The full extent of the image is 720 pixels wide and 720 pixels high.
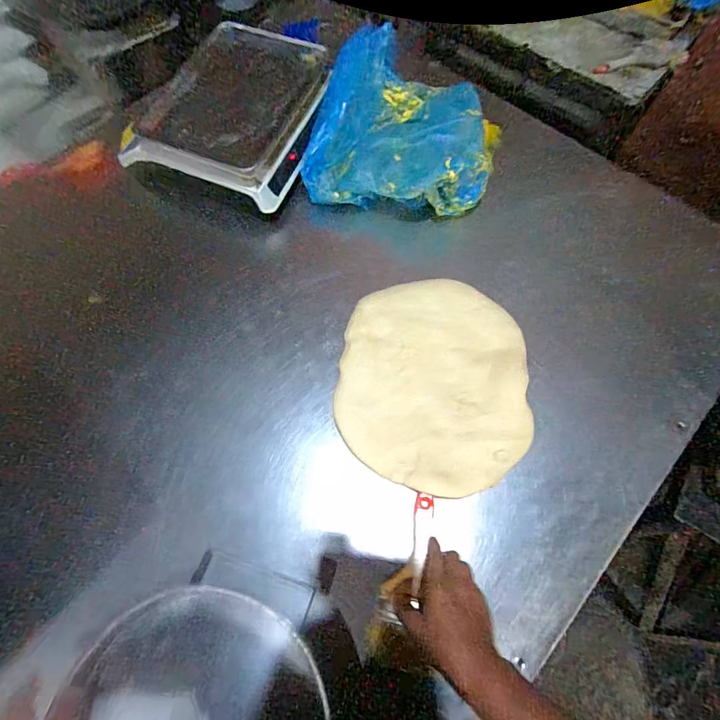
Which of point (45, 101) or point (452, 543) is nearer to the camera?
point (452, 543)

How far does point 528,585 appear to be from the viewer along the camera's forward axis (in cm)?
52.8

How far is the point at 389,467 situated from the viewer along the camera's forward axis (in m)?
0.57

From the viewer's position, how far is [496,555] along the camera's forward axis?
0.54 m

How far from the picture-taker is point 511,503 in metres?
0.56

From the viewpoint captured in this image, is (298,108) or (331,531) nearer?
(331,531)

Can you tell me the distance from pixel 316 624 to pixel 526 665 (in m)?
0.26

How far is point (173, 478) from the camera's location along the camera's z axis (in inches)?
23.03

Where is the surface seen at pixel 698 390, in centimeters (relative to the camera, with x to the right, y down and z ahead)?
(50.0, 4.5, 60.1)

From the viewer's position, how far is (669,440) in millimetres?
601

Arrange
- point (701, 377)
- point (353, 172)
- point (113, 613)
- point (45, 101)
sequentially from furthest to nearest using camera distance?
point (45, 101)
point (353, 172)
point (701, 377)
point (113, 613)

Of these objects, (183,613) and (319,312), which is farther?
(319,312)

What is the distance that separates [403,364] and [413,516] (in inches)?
8.60

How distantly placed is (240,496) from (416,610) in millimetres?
278

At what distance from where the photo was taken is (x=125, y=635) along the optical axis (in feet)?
1.61

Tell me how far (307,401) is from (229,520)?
199 millimetres

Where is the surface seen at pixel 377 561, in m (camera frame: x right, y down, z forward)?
(0.023, 0.266, 0.537)

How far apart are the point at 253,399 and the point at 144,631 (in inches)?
12.64

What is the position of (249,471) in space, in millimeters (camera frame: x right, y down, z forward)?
(-163, 163, 597)

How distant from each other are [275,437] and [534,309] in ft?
1.55

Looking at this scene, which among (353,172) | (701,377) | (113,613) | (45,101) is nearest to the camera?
(113,613)

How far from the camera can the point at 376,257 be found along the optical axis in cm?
71.3

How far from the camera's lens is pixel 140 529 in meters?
0.55
